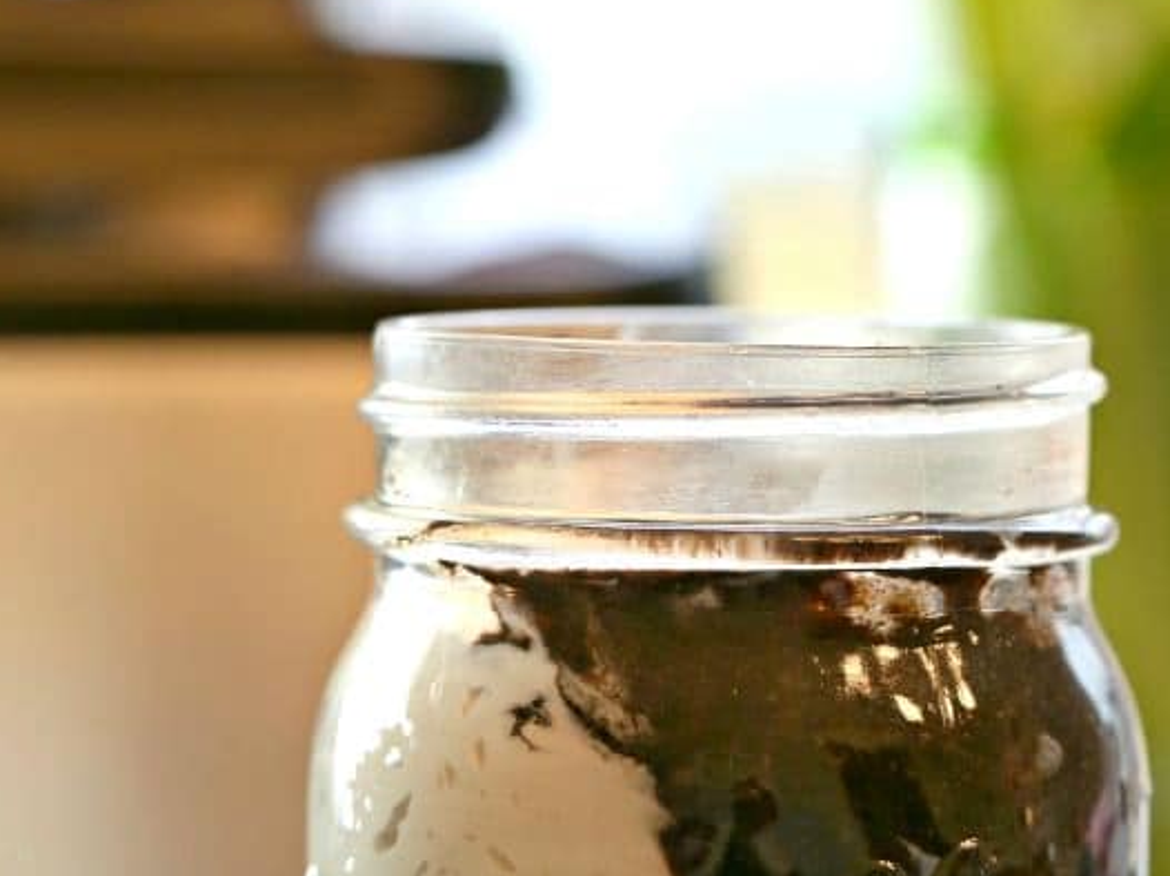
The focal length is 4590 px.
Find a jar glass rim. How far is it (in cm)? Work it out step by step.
Location: (721, 361)
Opposite edges: (374, 361), (1088, 361)
Size in the image = 1088 - 374 = 714 px
True size: about 6.9 cm
Depth = focal length * true size / size in the image = 4590 * 6.9 / 714 = 44.4 cm
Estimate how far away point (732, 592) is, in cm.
43.4
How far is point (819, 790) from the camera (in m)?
0.429
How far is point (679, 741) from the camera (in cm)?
42.9
